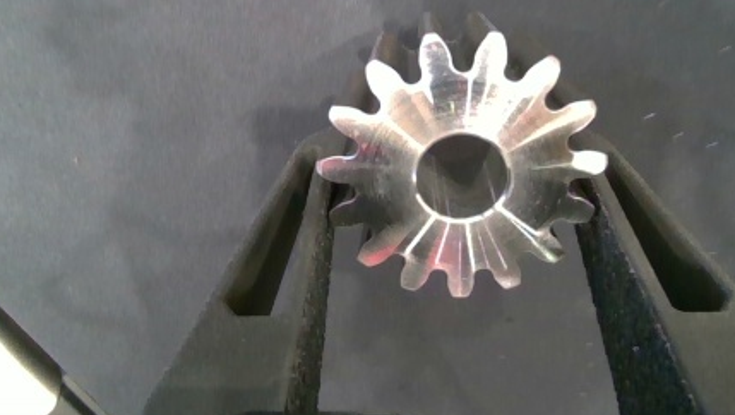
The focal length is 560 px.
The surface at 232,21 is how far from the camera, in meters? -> Roughly 0.138 meters.
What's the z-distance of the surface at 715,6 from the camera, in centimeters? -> I'd estimate 11.8 centimeters.
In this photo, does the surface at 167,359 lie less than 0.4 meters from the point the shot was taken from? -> Yes
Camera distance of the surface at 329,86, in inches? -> Estimated at 5.6 inches.
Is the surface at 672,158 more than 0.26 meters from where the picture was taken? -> No
